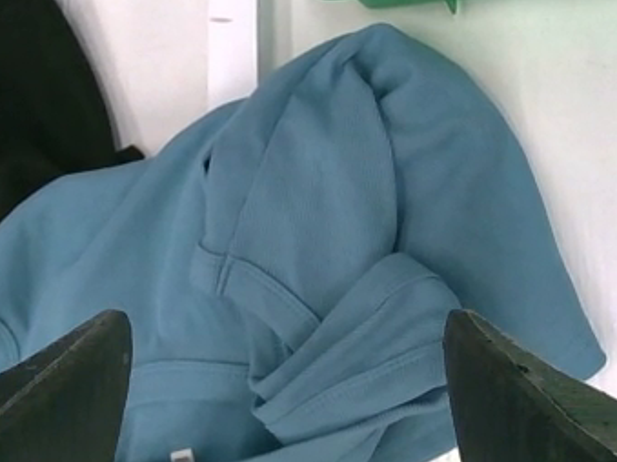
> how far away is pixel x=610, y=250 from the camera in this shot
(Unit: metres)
The depth is 0.309 m.
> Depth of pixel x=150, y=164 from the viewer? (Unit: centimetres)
Approximately 35.9 cm.
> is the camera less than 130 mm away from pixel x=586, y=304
no
